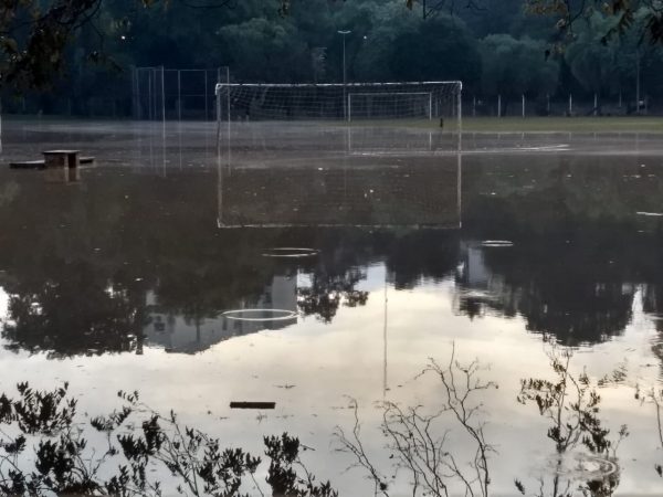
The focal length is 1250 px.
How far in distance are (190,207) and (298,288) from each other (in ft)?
26.6

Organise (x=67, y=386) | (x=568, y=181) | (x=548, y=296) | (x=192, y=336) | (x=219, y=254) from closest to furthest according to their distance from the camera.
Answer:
1. (x=67, y=386)
2. (x=192, y=336)
3. (x=548, y=296)
4. (x=219, y=254)
5. (x=568, y=181)

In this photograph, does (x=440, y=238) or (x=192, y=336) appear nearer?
(x=192, y=336)

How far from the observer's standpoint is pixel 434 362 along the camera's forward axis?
8109mm

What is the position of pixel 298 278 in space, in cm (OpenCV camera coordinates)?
(-31, 29, 1180)

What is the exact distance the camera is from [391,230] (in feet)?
52.3

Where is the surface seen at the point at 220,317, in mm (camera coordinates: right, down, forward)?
(-877, 545, 9867)

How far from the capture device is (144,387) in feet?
24.4

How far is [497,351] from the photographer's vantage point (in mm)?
8500

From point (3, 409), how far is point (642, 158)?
1097 inches

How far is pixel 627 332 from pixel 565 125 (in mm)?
61938

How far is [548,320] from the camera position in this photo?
966 centimetres

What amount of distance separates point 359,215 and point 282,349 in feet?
30.8

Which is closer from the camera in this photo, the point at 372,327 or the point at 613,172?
the point at 372,327

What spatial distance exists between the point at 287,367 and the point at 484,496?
2.78 m

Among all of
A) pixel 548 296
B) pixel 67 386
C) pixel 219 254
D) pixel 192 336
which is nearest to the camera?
pixel 67 386

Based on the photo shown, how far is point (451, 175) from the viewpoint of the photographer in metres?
26.7

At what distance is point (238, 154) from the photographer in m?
37.2

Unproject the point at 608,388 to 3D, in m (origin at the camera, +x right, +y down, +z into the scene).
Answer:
(1.64, 0.83, 7.40)

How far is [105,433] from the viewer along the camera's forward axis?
640 cm

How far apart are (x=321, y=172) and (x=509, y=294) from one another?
17134mm

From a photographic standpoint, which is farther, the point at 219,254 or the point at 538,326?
the point at 219,254

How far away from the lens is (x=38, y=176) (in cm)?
2589
